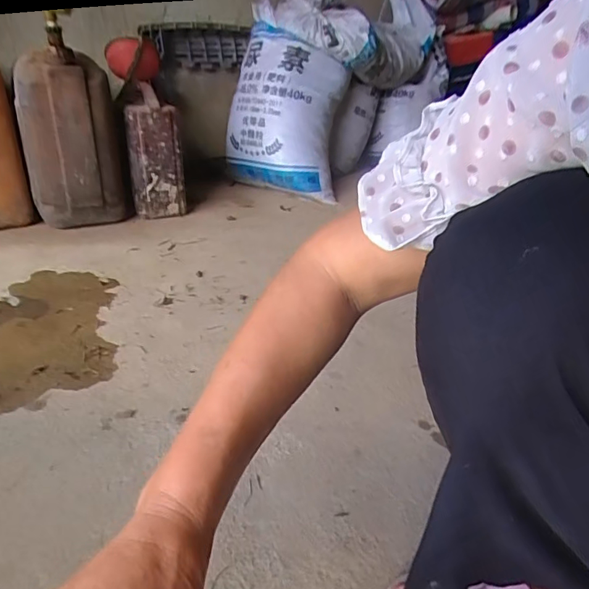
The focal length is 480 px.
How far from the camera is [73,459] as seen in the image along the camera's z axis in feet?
1.973

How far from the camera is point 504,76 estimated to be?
0.211 metres

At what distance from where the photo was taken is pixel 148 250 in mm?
1188

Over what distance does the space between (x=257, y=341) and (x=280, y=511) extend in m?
0.314

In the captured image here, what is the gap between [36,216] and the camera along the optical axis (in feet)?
4.159

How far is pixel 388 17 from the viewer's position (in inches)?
87.51

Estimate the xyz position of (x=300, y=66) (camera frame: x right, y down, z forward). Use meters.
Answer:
(0.020, -0.774, 1.616)

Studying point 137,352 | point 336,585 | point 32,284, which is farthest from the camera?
point 32,284

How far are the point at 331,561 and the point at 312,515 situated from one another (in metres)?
0.056

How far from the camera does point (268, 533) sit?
51.6cm

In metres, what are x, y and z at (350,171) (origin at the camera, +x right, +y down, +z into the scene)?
(0.237, -0.514, 1.996)

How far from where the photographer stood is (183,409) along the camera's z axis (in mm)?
687

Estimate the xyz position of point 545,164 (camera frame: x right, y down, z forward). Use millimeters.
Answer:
(110, -57, 209)

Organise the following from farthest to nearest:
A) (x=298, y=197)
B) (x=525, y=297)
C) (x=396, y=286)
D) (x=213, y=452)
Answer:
(x=298, y=197)
(x=396, y=286)
(x=213, y=452)
(x=525, y=297)

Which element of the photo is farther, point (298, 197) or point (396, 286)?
point (298, 197)

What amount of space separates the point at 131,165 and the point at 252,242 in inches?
15.06

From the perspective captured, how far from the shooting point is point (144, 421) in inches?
26.18

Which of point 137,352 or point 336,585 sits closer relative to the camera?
point 336,585

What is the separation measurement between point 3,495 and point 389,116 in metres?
1.946

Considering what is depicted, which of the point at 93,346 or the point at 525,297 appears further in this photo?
the point at 93,346

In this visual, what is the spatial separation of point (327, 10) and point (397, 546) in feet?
5.945

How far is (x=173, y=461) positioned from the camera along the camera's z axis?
0.271m

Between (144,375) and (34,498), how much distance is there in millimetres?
242
